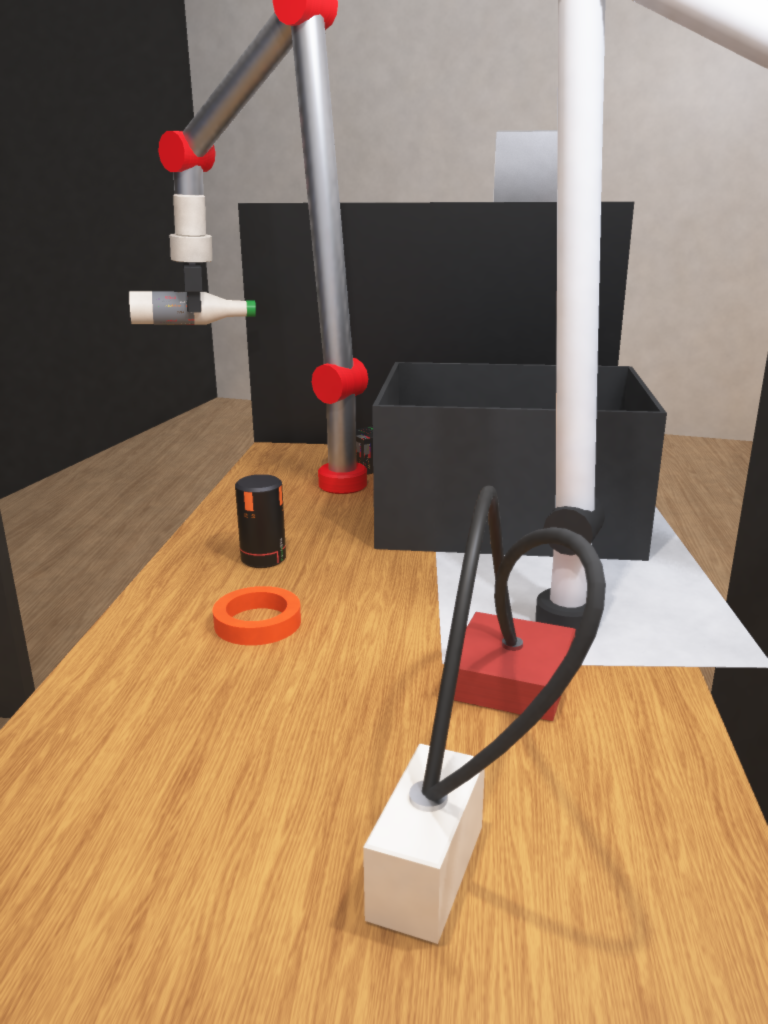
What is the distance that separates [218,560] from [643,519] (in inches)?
24.17

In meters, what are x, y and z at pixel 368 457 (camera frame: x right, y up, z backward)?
(-0.029, 0.102, -1.545)

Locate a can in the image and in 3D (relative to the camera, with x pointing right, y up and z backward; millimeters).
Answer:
(260, 520), at (-172, -12, -1154)

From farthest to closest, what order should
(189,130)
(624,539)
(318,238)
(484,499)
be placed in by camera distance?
(189,130), (318,238), (624,539), (484,499)

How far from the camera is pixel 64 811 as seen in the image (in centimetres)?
73.2

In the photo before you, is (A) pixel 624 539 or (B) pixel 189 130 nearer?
(A) pixel 624 539

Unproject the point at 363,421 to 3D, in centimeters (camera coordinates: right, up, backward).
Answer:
(-4.3, 19.1, -174.8)

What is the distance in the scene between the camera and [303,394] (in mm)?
1741

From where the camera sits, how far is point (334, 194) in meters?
1.313

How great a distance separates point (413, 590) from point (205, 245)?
80.0 centimetres

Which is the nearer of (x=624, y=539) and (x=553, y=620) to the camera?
(x=553, y=620)

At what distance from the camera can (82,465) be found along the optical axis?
3900mm

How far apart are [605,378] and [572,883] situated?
0.934m

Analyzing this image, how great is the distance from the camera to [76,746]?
815 millimetres

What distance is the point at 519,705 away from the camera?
852mm

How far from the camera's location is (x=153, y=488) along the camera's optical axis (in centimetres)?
360.3

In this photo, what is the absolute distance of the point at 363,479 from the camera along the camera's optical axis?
4.827ft

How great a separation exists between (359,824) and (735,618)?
1.910 feet
